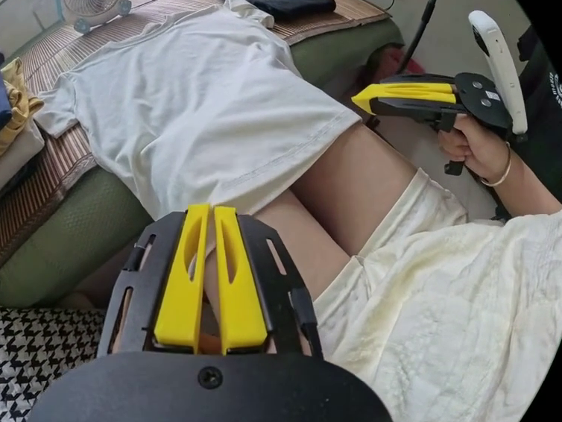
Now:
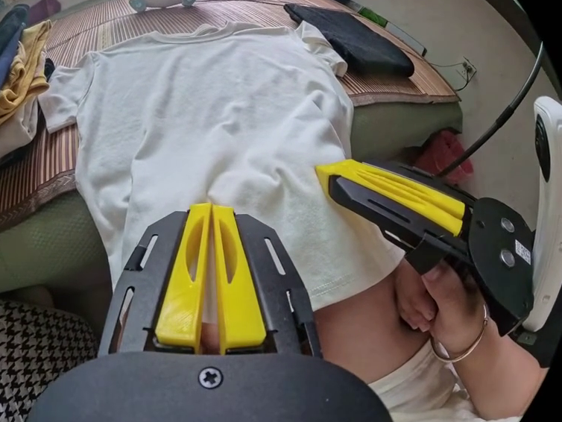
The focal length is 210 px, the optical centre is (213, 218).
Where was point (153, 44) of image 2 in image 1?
[112, 51]
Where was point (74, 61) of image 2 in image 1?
[49, 86]
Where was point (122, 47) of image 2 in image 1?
[87, 62]
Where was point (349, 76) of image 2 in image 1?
[278, 25]
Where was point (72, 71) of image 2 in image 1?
[52, 92]
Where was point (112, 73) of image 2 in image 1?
[89, 82]
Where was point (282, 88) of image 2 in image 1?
[229, 49]
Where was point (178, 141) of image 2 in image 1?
[165, 107]
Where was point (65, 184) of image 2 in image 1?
[85, 166]
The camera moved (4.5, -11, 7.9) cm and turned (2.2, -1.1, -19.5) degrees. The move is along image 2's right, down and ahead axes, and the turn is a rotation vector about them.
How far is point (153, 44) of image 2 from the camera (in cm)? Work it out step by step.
Match in image 1: (112, 51)
Lens distortion: too large to triangulate
Estimated depth ≈ 44.2 cm
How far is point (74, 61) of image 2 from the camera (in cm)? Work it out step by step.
Match in image 1: (49, 86)
Lens distortion: too large to triangulate
Estimated depth ≈ 42.5 cm
